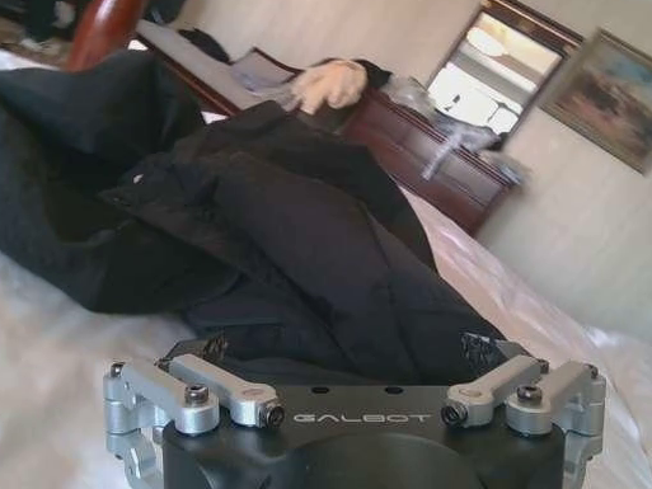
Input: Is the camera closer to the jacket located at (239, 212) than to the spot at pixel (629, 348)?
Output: Yes
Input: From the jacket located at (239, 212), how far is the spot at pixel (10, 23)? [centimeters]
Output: Around 351.5 cm.
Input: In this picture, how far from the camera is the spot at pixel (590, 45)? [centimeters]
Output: Somewhere near 329.4 cm.
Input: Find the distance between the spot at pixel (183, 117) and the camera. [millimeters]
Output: It's roughly 518 mm from the lens.
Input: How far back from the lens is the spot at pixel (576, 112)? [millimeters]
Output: That's 3365 mm.
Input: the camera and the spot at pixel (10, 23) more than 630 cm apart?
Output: No
